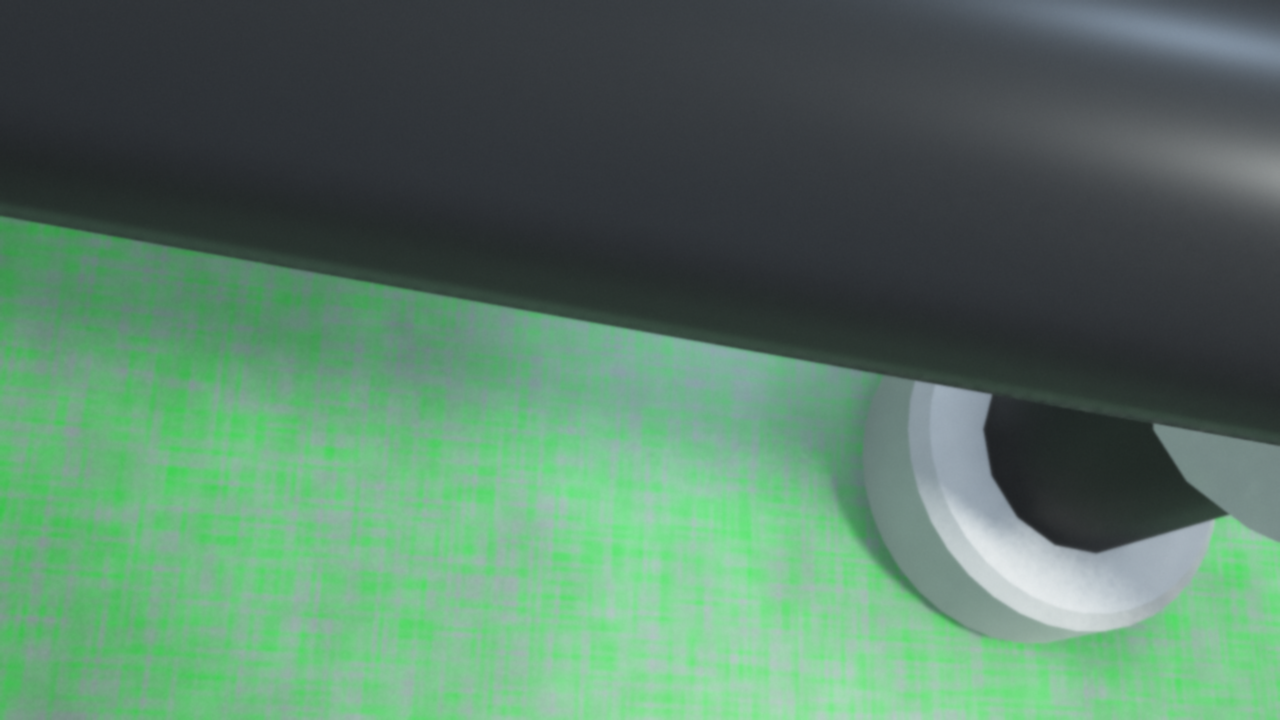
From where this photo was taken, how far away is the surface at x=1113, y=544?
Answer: 34.3 centimeters
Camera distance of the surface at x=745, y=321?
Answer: 14.2 centimeters
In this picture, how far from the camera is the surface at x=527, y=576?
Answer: 34.4 centimeters
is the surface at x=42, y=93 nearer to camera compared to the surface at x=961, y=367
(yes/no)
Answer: Yes
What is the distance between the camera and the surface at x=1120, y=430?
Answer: 30.3 centimeters
